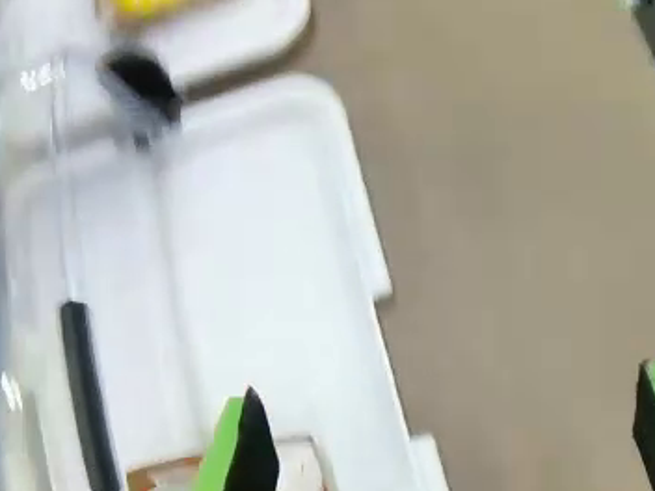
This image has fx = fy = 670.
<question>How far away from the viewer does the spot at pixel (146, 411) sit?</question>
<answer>17.8in</answer>
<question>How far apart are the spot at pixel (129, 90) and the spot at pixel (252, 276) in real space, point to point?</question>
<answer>6.5in</answer>
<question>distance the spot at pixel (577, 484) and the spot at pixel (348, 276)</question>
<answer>8.6in</answer>
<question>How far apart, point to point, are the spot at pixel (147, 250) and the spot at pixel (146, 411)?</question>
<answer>4.7in</answer>
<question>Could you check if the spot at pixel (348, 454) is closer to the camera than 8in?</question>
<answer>No</answer>
